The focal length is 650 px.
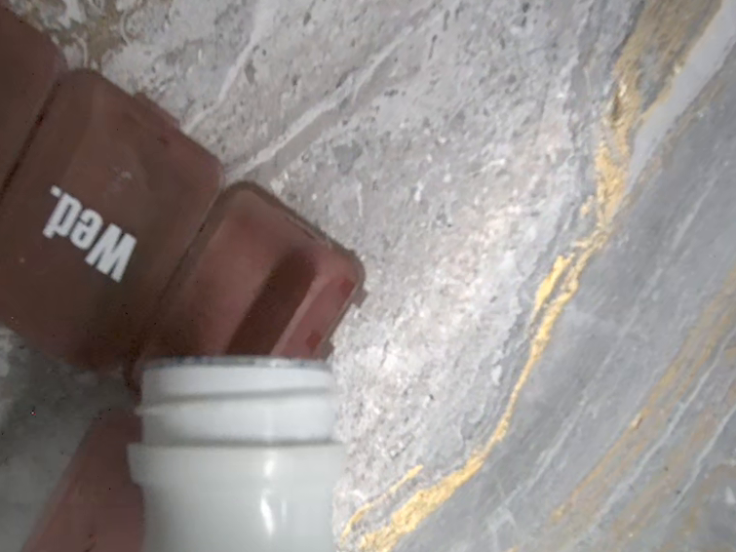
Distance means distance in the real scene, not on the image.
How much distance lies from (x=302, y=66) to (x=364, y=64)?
0.01m

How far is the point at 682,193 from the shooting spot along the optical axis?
0.15 metres

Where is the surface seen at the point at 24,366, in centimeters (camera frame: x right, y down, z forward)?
(-6.8, 1.7, 11.9)

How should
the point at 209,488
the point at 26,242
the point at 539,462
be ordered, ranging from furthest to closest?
the point at 539,462, the point at 26,242, the point at 209,488

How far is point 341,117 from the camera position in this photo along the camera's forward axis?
0.13 meters

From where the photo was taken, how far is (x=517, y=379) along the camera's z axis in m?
0.14

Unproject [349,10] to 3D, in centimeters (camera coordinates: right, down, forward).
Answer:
(-0.5, -4.5, 12.5)

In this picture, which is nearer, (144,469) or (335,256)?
(144,469)

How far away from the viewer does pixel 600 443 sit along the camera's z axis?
15.1 cm

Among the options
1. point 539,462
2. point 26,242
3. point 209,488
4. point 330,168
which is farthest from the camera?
point 539,462

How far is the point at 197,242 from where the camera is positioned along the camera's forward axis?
0.335 feet

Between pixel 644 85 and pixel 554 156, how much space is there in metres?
0.02

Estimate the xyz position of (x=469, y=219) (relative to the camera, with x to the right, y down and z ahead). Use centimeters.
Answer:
(1.8, -1.0, 13.6)

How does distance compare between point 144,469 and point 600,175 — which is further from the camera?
point 600,175

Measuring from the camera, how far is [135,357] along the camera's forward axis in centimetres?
10.3

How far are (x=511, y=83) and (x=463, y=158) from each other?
0.050ft

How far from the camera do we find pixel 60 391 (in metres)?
0.12

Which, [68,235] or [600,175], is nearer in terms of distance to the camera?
[68,235]

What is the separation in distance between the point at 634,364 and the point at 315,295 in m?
0.08

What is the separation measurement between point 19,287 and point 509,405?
100 millimetres

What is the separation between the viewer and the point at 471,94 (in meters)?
0.13

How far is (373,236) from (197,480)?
0.229 feet

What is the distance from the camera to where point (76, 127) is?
9.5 centimetres
